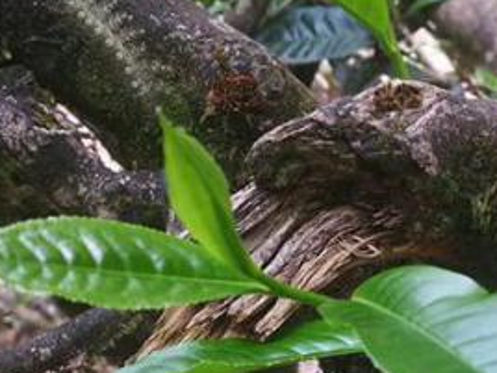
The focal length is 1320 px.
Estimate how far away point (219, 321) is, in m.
0.41
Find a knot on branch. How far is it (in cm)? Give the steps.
Position in the image: (351, 140)
Opposite edges: (251, 173), (462, 101)
Size in the image = √((462 − 251)² + (173 − 101)²) = 223 px
Physical size ≈ 7.2 cm
Depth = focal length × physical size / size in the image = 1320 × 7.2 / 223 = 42.6 cm
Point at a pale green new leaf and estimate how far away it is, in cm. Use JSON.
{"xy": [197, 370], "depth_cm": 36.0}
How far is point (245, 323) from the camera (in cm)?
40.8
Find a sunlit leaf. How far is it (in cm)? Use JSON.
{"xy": [104, 266], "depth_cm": 35.1}
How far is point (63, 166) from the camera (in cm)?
48.1
